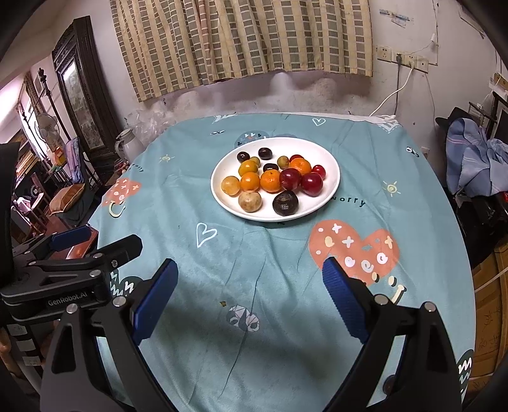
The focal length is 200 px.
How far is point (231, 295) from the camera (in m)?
0.255
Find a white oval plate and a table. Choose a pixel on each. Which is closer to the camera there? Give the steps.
White oval plate: at (327, 187), depth: about 34.1 cm
Table: at (222, 349), depth: about 20.3 cm
Compare the depths: 20.3 < 34.1
Closer to the camera: table
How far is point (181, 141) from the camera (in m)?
0.606
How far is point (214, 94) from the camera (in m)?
1.049
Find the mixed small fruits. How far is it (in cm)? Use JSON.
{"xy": [270, 181], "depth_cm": 35.2}
